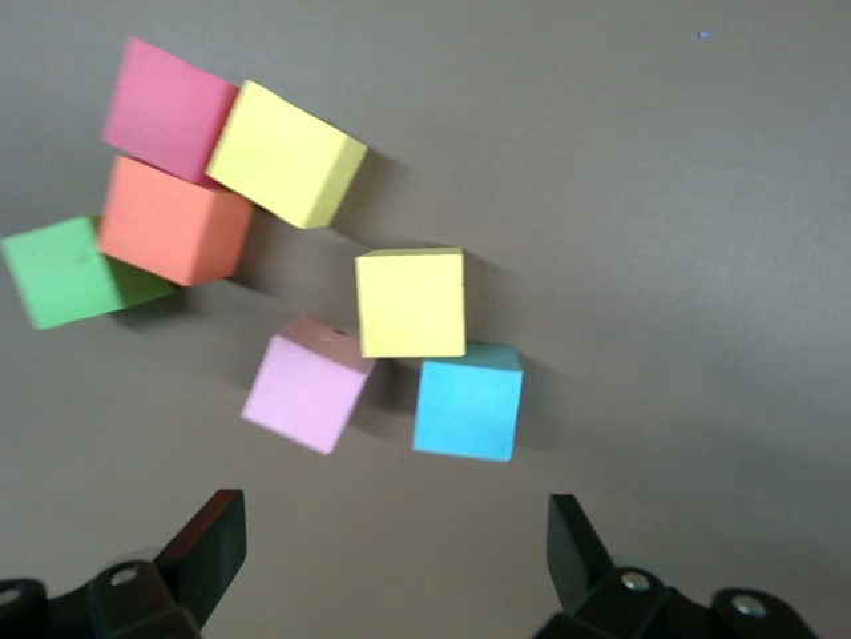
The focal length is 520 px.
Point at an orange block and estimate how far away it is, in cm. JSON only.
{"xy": [178, 229], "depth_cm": 30.0}
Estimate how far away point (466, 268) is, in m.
0.355
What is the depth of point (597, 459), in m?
0.378
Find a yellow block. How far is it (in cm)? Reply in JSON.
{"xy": [279, 156], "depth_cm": 28.9}
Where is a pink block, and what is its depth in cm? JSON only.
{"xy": [314, 372], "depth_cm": 31.4}
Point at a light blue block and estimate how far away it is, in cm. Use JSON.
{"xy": [468, 402], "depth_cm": 31.5}
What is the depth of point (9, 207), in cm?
36.7
